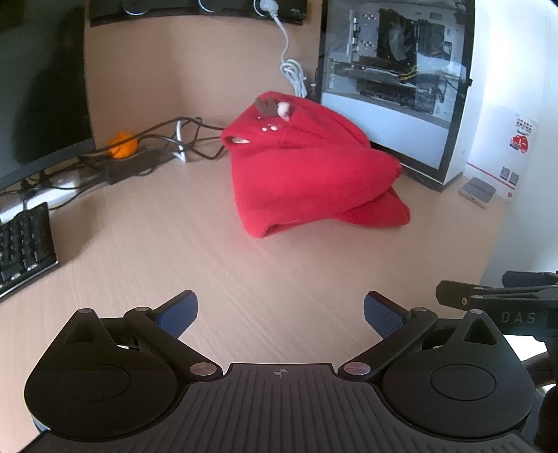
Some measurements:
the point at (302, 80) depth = 58.2 cm
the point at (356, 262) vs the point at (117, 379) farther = the point at (356, 262)
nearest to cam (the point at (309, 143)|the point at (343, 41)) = the point at (309, 143)
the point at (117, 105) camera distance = 38.3 cm
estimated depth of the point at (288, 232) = 30.3 cm
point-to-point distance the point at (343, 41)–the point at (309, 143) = 34.2 cm
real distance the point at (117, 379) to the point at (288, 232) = 26.3 cm
